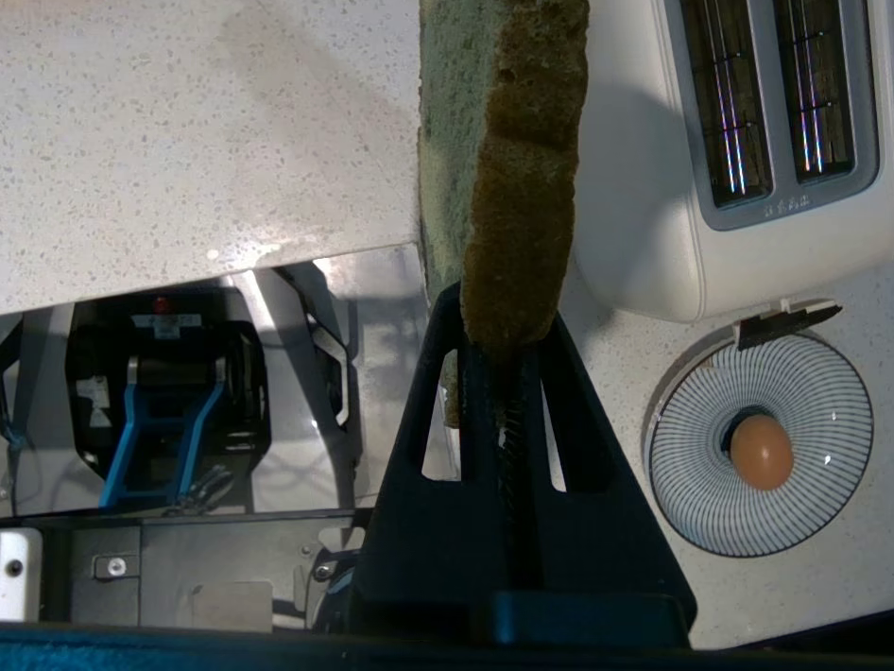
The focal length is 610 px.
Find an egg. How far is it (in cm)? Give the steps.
Location: (761, 452)
Endpoints: (740, 414), (780, 487)
Apparent size = sqrt((780 - 740)^2 + (487 - 414)^2) = 83 px
Real size: about 6.2 cm
Depth = focal length * real size / apparent size = 610 * 6.2 / 83 = 45.6 cm
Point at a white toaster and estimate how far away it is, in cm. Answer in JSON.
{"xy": [772, 131], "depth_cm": 27.2}
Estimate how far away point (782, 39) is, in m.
0.270
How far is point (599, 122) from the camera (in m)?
0.309
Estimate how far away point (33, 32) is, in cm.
37.3
